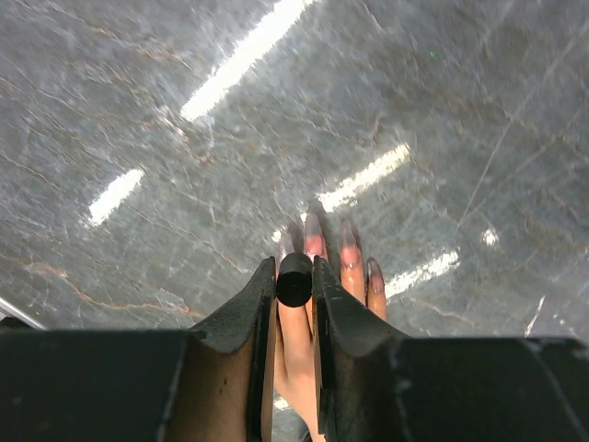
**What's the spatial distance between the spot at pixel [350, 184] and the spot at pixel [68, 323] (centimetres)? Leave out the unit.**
27.0

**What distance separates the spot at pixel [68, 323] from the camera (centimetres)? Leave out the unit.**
30.3

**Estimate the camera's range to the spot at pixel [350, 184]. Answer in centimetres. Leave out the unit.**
19.7

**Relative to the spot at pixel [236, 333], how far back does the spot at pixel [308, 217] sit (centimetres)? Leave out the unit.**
12.8

